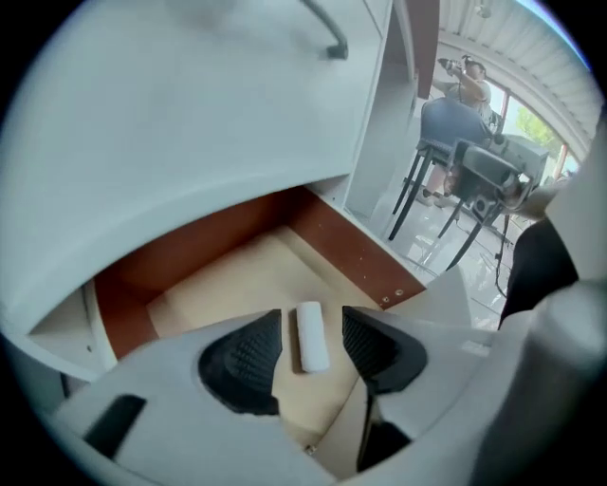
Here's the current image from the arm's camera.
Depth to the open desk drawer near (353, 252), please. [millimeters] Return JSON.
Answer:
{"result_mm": 216}
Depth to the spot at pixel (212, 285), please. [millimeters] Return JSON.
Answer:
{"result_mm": 166}
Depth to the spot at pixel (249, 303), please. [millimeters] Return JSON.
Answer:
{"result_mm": 172}
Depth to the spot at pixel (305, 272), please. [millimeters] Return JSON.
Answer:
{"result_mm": 227}
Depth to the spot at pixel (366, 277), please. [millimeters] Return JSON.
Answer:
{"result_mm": 224}
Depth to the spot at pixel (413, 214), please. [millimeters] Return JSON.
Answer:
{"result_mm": 987}
